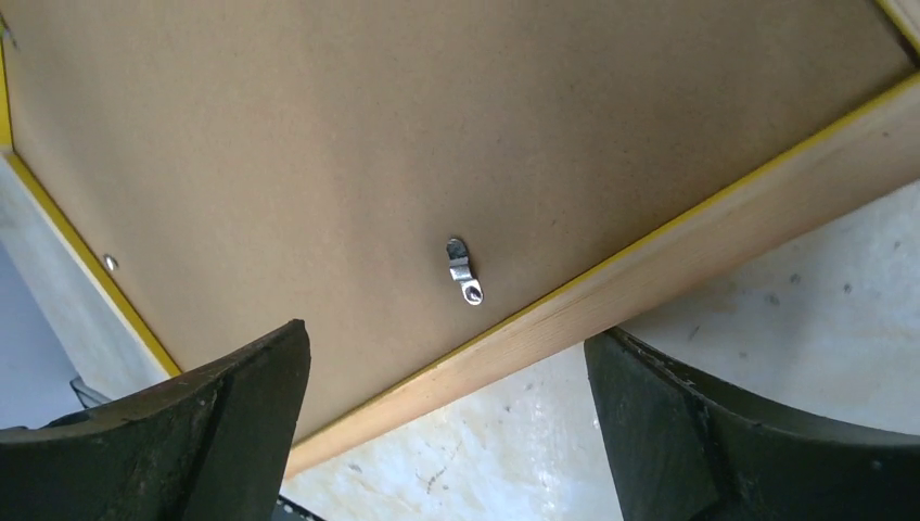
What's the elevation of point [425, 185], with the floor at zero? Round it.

Approximately 0 centimetres.

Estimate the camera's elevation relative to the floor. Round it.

Approximately 12 centimetres.

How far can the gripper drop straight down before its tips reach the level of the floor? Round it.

Approximately 2 centimetres.

